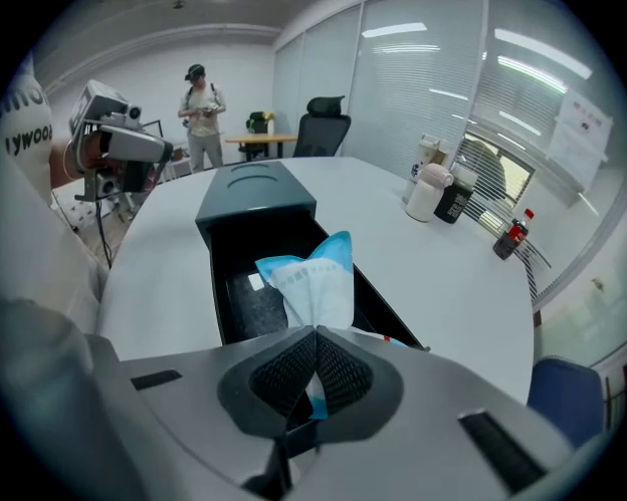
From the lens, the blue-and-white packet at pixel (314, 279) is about 11.5 centimetres away.
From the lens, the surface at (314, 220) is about 18.5 centimetres away.
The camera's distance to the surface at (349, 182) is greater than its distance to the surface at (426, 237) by 18.4 centimetres.
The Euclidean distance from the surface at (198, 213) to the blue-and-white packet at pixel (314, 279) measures 15.6 centimetres.
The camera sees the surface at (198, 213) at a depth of 15.3 centimetres.
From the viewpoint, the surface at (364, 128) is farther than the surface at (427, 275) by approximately 91.2 centimetres.
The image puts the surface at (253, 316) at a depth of 14.0 centimetres.
